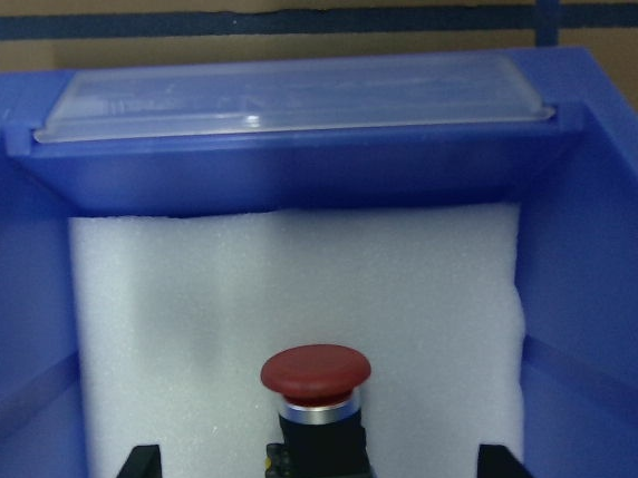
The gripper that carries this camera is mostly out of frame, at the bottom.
Operator: In the gripper's own coordinates, how far up or down is the white foam from its approach axis?
Options: up: 40 mm | down: 40 mm
Robot: up: 40 mm
Operator: How long is a straight line from the fingertips to the red button?
Options: 8 mm | 14 mm | 24 mm | 4 mm
Robot: 24 mm
Operator: In the approach direction, what's the distance between the fingertips and the white foam?
Options: 92 mm | 396 mm | 45 mm | 191 mm
Robot: 45 mm
Operator: What lateral correction lines the TCP up with the white foam?
Options: right: 50 mm | left: 50 mm
Robot: left: 50 mm
